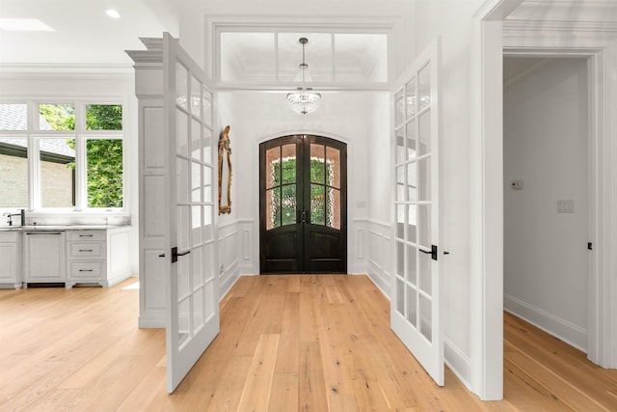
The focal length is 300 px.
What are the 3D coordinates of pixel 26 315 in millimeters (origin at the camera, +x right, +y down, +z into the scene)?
(-3153, 1218, 3404)

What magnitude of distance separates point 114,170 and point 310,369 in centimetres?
467

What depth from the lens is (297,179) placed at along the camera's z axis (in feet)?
17.4

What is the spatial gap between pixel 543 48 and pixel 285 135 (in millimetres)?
3693

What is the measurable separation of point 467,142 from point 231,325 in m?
2.67

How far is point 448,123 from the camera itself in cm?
233

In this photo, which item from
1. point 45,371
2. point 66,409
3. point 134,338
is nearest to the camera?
point 66,409

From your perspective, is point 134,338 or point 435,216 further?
point 134,338

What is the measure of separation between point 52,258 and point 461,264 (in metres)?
5.28

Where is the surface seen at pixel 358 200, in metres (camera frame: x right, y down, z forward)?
(0.86, -0.10, 5.28)

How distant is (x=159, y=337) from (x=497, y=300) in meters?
2.82

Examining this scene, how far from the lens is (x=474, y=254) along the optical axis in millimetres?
1948

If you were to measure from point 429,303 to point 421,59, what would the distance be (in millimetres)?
1814

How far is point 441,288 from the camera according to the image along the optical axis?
201 cm

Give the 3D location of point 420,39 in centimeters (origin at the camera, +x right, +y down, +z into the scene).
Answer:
(104, -154, 281)

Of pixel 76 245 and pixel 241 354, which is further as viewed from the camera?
pixel 76 245

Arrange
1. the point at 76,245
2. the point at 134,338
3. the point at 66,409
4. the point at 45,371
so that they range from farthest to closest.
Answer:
the point at 76,245 > the point at 134,338 > the point at 45,371 > the point at 66,409

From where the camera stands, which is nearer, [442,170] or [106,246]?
[442,170]

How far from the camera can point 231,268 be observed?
464 cm

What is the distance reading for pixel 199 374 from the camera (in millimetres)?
2182

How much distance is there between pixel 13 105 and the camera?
501 centimetres

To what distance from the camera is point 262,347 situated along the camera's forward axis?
8.53 feet

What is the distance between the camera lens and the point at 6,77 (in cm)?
496
